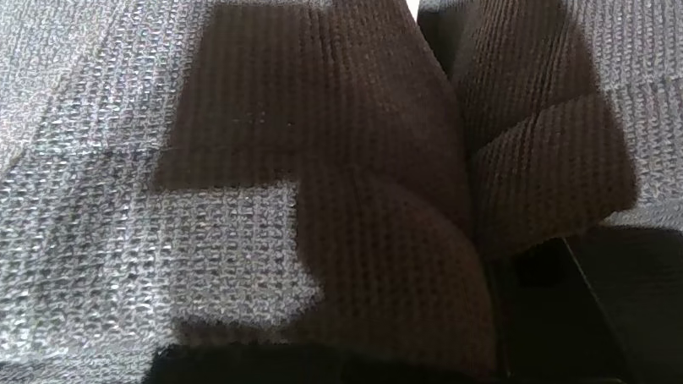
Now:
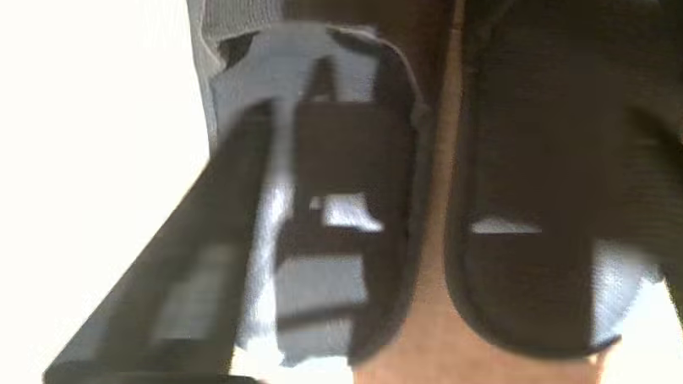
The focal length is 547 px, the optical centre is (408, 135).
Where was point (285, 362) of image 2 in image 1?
out of view
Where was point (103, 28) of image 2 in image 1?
out of view
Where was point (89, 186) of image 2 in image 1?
out of view
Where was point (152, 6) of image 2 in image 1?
out of view
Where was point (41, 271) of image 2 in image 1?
out of view
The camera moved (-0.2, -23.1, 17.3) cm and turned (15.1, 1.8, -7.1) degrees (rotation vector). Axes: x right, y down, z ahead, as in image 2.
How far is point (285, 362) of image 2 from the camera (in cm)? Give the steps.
Same point in image 1: out of view, so can't triangulate
Depth by eye ≈ 20.9 cm
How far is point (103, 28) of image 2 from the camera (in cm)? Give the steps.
Same point in image 1: out of view, so can't triangulate
Depth by eye ≈ 21.0 cm
